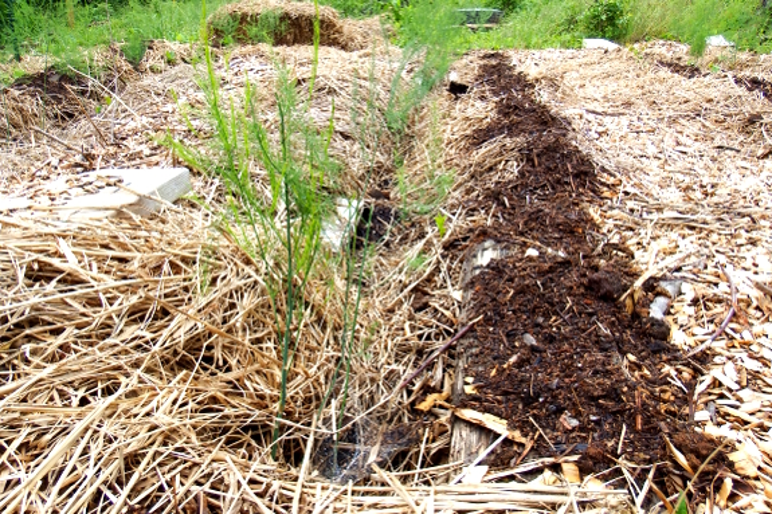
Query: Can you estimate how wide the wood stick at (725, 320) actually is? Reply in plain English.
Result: About 10 millimeters, judging by the image.
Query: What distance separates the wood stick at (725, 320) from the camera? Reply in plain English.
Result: It's roughly 1151 millimeters from the lens.
